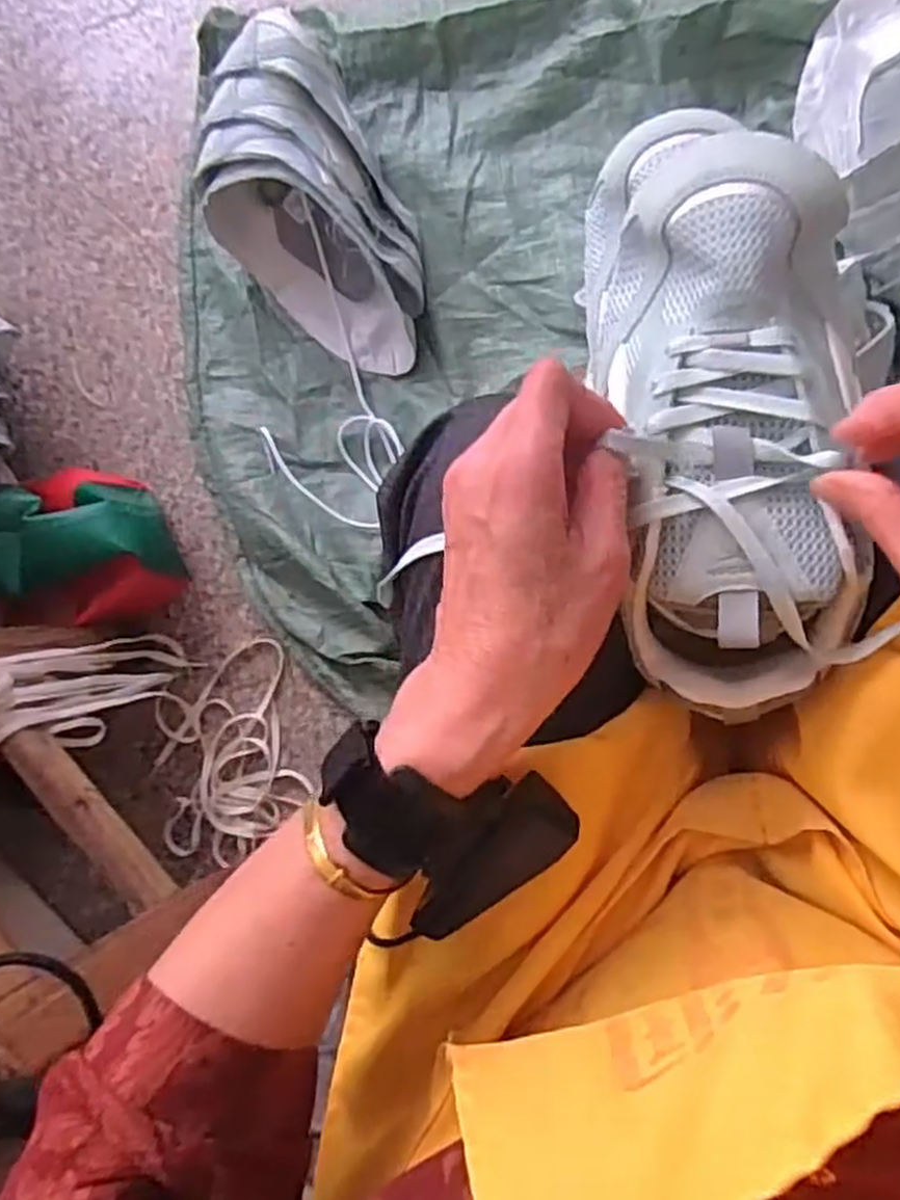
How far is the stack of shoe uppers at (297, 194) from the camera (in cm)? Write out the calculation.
Endpoints: (239, 33), (406, 376)
True span ≈ 37.2 cm
Span in the image = √((406 − 239)² + (376 − 33)²) = 381 px
Focal length ≈ 820 px
Distance from the camera = focal length × true span / span in the image = 820 × 37.2 / 381 = 80.1 cm
